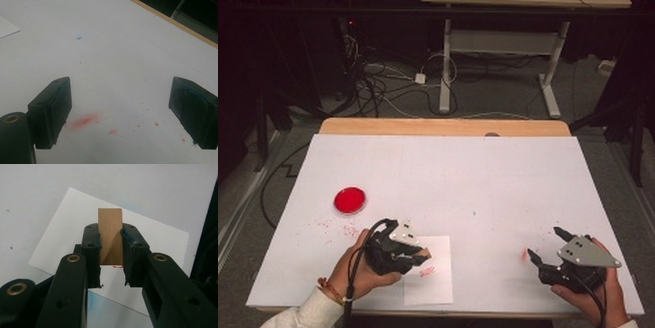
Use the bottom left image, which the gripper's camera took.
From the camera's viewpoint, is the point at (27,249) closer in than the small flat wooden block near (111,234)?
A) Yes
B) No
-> B) No
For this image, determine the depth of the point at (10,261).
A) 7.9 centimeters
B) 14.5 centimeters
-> B) 14.5 centimeters
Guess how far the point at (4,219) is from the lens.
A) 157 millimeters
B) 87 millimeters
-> A) 157 millimeters
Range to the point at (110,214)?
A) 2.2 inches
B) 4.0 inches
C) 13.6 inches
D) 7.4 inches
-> B) 4.0 inches
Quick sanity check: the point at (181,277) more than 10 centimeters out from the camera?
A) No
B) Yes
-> A) No
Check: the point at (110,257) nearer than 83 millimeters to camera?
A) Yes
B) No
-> B) No
